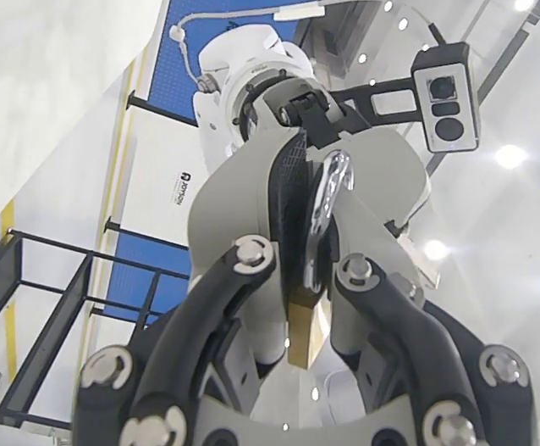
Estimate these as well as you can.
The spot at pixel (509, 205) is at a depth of 453 cm.
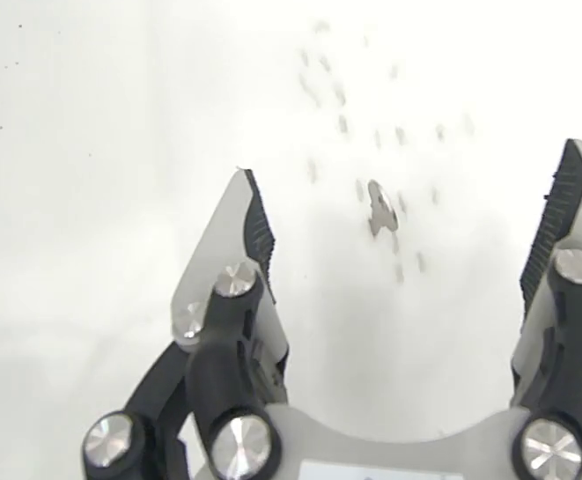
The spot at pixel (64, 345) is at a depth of 19 cm.
